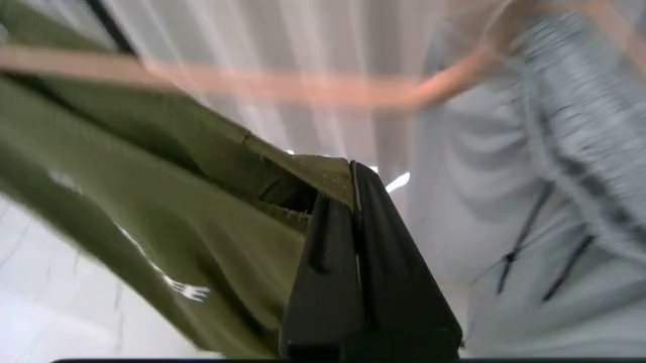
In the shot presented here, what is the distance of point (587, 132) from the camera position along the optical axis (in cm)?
23.8

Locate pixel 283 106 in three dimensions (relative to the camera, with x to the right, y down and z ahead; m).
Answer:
(-0.161, -0.307, 1.324)

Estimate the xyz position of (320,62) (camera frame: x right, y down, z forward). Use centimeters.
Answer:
(-0.8, -41.7, 113.3)

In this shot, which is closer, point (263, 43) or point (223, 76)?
point (263, 43)

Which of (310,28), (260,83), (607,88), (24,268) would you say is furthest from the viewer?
(24,268)

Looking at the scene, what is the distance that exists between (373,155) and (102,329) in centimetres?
130.4

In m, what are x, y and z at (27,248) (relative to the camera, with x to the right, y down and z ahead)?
(-1.551, 0.350, 1.684)

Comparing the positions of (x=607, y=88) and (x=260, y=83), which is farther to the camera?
(x=260, y=83)

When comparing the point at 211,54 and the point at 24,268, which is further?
the point at 24,268

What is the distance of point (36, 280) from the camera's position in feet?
5.02

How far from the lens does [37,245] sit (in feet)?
5.51

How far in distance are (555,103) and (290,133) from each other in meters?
1.22

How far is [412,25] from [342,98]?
37.5cm

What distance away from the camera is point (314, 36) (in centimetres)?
106.0

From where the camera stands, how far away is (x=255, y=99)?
4.473 feet

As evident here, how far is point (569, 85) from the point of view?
24.8cm

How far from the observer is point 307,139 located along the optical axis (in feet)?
4.86

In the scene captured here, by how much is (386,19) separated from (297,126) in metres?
0.62

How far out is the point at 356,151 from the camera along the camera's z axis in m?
1.43

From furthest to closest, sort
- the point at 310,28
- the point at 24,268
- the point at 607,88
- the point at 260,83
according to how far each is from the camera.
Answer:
1. the point at 24,268
2. the point at 260,83
3. the point at 310,28
4. the point at 607,88

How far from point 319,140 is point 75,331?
129.4cm

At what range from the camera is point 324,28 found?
3.330ft

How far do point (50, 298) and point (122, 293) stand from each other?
37.8 centimetres
